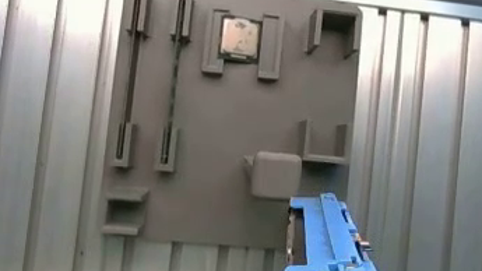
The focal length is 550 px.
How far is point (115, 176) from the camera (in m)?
0.45
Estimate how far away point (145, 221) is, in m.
0.46
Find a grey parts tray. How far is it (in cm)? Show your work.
Pixel: (232, 116)
Edges: (112, 106), (350, 130)
Size in the image = √((350 − 112)² + (130 − 106)²) = 239 px
Physical size ≈ 19.9 cm
Distance = focal length × physical size ÷ size in the image = 550 × 19.9 ÷ 239 = 45.8 cm
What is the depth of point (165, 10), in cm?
46.7
